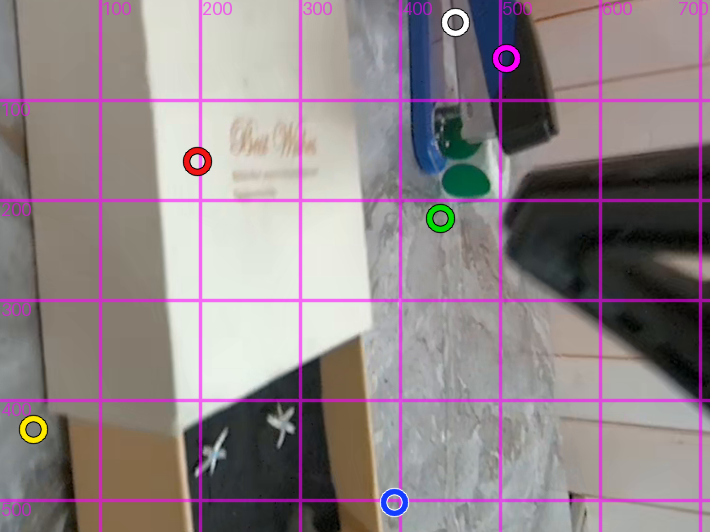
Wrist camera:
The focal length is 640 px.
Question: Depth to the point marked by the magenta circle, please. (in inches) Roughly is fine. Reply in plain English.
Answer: Somewhere near 13in.

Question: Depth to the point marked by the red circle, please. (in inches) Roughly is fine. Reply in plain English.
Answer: Roughly 5in from the viewpoint.

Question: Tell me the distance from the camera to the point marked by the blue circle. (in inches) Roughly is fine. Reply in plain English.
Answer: About 12in.

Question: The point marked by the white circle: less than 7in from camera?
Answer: No.

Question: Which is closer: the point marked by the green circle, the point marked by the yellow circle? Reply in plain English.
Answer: That would be the point marked by the yellow circle.

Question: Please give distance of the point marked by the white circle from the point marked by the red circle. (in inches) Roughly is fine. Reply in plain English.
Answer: roughly 10in

